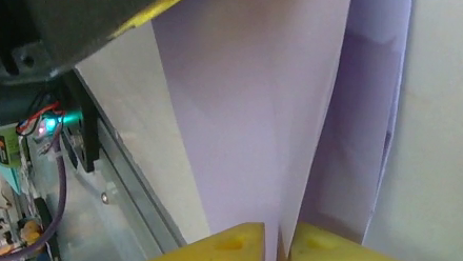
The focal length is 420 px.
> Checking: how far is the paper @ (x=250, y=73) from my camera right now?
about 13.3cm
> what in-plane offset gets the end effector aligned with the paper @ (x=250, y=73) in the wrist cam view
left: 0.8cm and up: 1.9cm
